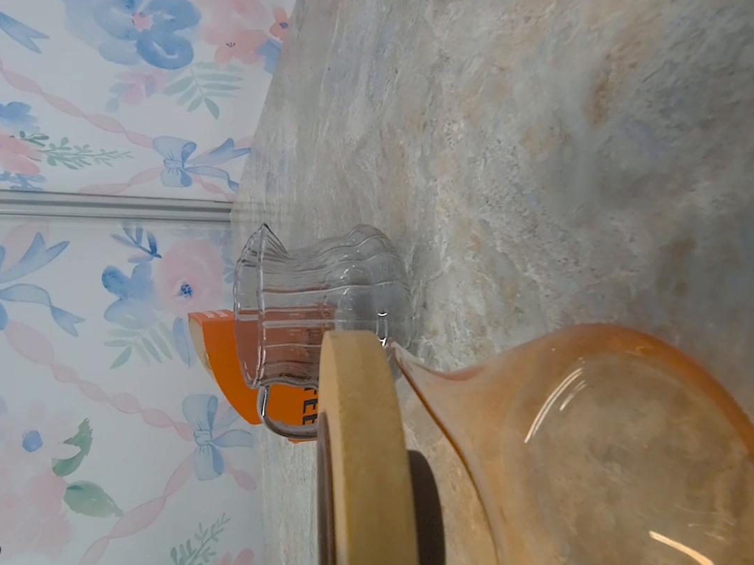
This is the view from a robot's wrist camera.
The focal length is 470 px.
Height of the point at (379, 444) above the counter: 4.4 inches
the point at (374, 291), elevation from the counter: 1.2 inches
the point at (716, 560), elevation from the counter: 0.0 inches
